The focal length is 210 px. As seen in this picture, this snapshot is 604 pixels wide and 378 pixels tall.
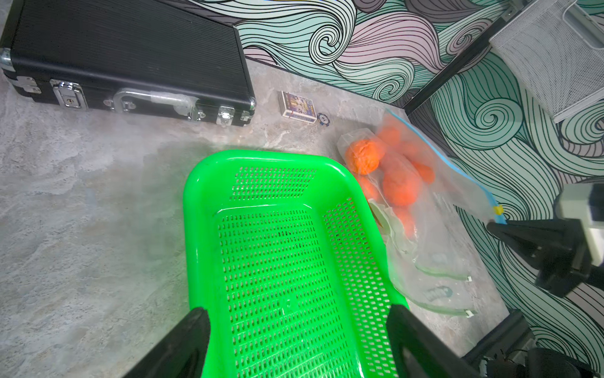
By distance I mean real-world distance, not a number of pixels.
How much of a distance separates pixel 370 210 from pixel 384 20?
0.528 m

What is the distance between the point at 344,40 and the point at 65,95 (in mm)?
596

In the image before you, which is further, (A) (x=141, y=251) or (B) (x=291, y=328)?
(B) (x=291, y=328)

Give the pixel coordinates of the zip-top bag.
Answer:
(421, 154)

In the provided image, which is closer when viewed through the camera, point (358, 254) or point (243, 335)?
point (243, 335)

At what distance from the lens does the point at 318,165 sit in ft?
1.127

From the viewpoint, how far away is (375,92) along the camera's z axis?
77.8 cm

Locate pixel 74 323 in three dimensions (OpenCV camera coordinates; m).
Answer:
(-0.227, 0.125, 0.214)

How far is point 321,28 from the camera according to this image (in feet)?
1.778

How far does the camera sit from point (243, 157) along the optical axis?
0.286 metres

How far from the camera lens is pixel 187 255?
0.218 metres

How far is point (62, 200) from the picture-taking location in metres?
0.248

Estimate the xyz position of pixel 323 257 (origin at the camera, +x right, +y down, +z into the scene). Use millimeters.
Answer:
(44, 110, 377)

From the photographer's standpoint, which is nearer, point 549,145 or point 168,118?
point 168,118

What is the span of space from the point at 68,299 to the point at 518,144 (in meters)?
0.999

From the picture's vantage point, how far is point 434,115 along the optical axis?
2.635 feet

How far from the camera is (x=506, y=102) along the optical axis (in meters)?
0.638

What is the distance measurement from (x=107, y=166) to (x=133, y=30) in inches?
7.85
